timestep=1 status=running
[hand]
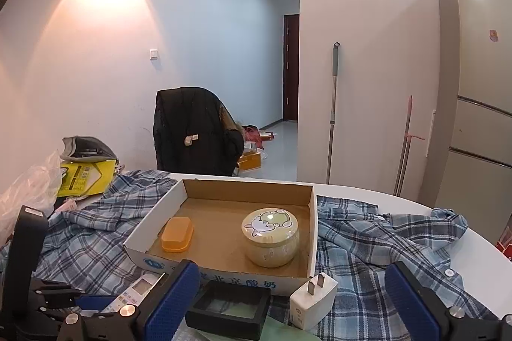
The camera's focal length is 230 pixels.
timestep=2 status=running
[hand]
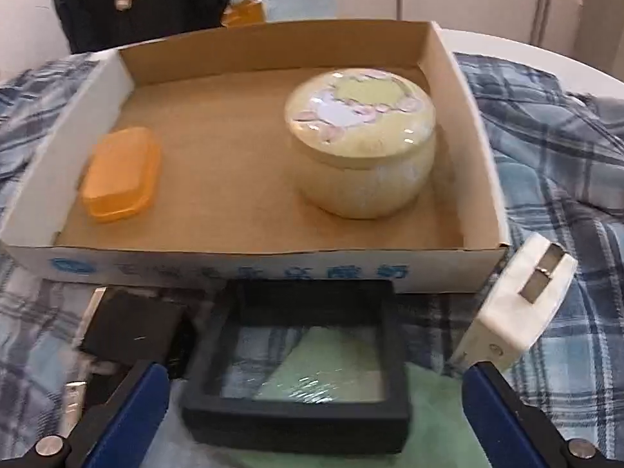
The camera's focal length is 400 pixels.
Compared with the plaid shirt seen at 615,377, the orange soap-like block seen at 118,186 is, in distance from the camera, farther.
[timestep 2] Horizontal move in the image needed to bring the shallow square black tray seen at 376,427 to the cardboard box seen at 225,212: left.
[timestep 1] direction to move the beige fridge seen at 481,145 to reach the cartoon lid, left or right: left
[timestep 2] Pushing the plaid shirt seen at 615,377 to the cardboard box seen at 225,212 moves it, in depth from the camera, farther
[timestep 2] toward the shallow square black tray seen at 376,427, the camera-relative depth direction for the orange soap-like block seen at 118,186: closer
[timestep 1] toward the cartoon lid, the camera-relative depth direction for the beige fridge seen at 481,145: closer
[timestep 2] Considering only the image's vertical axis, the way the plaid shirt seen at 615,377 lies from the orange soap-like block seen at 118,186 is down.
